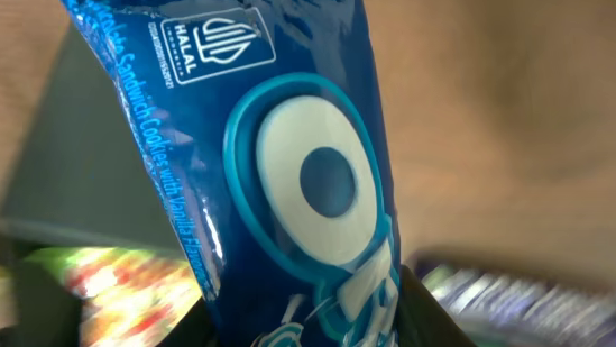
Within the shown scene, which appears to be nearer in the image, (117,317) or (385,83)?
(385,83)

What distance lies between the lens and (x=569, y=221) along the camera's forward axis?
0.242 metres

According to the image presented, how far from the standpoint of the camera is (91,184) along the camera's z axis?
24.1cm

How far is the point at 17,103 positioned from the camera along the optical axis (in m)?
0.316

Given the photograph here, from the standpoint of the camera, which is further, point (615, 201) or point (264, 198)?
point (615, 201)

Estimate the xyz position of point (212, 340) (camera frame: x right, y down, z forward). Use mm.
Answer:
(-16, 29, 63)

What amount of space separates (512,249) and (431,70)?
13.6 cm

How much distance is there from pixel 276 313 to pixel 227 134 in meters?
0.031

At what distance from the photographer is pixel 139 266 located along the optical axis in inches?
11.27

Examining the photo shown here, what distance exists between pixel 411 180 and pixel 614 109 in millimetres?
131

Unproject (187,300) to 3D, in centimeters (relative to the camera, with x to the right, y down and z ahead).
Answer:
(-9.5, 10.0, 29.0)

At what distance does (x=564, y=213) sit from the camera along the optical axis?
242 millimetres

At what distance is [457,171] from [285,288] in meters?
0.218

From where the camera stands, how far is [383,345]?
71 millimetres

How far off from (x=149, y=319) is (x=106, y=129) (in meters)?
0.154

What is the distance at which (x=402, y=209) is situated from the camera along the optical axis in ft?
0.867

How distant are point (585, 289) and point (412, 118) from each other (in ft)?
0.541

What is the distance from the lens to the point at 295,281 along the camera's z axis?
63mm

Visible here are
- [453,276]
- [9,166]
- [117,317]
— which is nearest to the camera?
[453,276]

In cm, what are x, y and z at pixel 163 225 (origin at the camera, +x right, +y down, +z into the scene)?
(-9.1, 3.2, 23.0)

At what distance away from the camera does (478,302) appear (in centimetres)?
26.5

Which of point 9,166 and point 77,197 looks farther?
point 9,166

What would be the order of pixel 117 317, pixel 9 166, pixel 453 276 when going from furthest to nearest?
1. pixel 9 166
2. pixel 117 317
3. pixel 453 276
